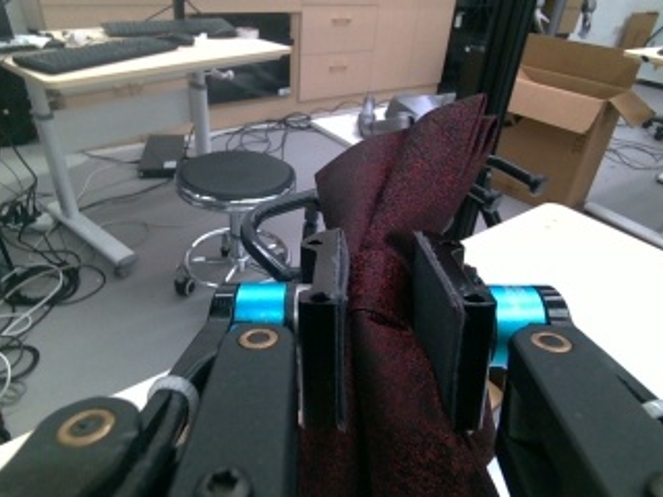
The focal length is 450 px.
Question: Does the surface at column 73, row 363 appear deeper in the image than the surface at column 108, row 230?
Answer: No

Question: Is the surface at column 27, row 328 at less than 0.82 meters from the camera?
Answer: No

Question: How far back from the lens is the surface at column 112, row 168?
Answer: Its depth is about 2.2 meters.

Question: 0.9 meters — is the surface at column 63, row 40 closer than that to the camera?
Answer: No

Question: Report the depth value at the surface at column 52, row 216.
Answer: Roughly 1.7 meters.

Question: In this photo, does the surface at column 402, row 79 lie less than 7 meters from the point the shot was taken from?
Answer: Yes

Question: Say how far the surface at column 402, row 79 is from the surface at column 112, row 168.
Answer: Around 2.2 meters.

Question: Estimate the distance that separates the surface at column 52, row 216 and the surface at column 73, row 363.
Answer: ~0.7 meters

